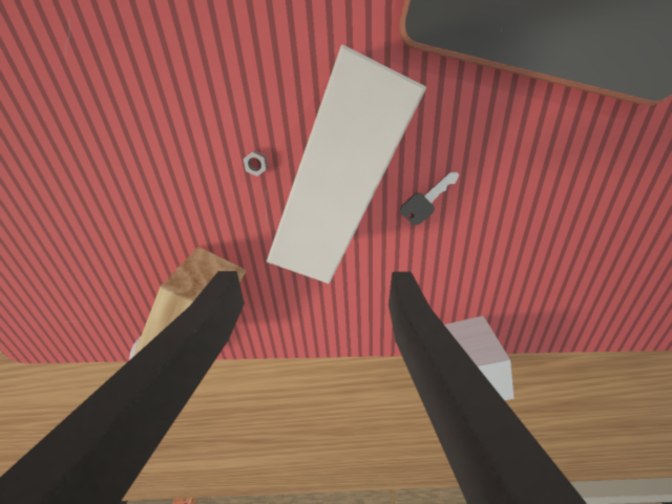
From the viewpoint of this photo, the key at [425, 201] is 19.1 centimeters away.
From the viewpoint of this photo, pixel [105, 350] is 27.6 centimeters away.
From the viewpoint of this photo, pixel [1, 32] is 15.5 centimeters away.
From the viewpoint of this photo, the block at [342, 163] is 13.0 centimeters away.
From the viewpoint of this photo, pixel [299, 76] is 16.1 centimeters away.
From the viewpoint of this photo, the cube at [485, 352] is 21.3 centimeters away.
